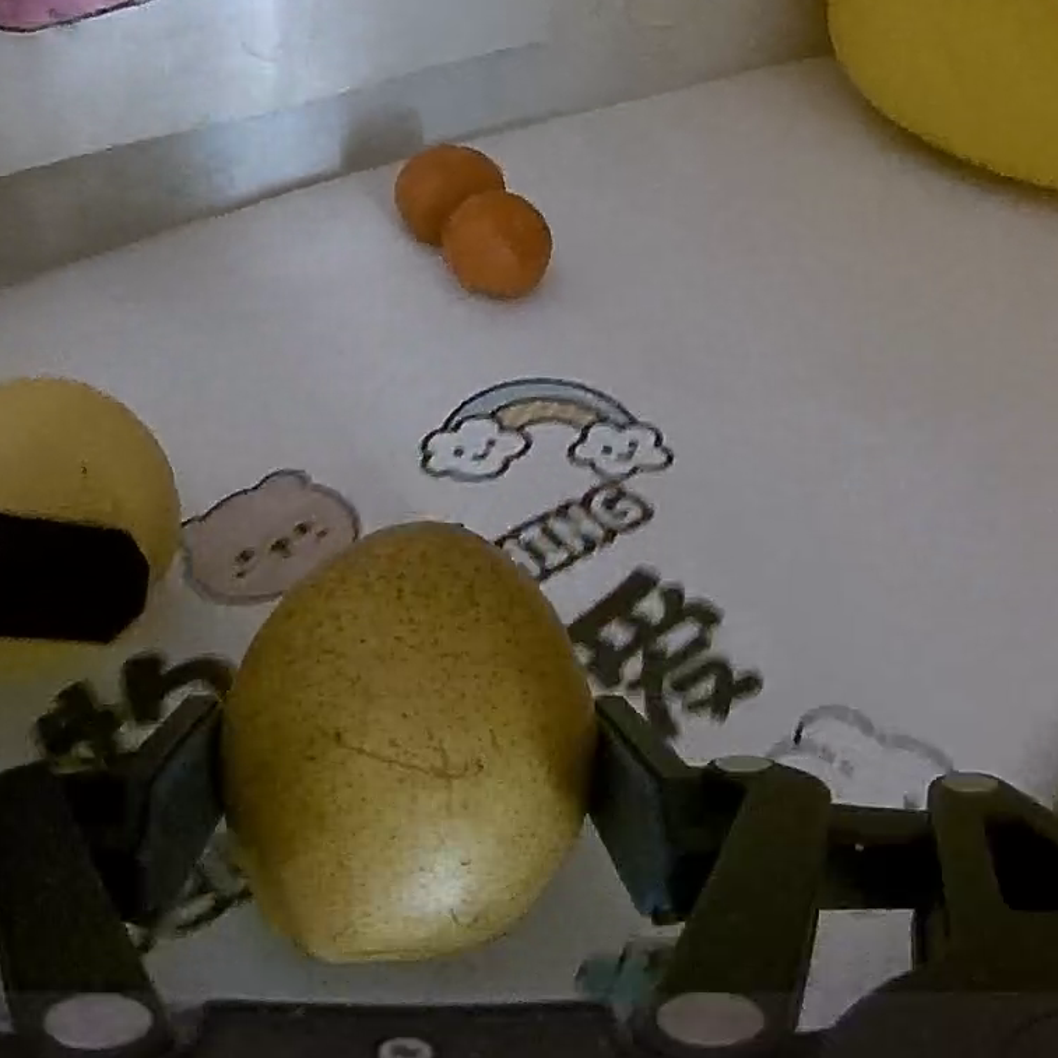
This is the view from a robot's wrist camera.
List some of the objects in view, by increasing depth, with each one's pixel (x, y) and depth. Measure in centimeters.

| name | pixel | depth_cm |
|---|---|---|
| yellow round fruit | [408, 738] | 11.5 |
| brown egg | [496, 243] | 27.8 |
| brown egg | [429, 187] | 29.9 |

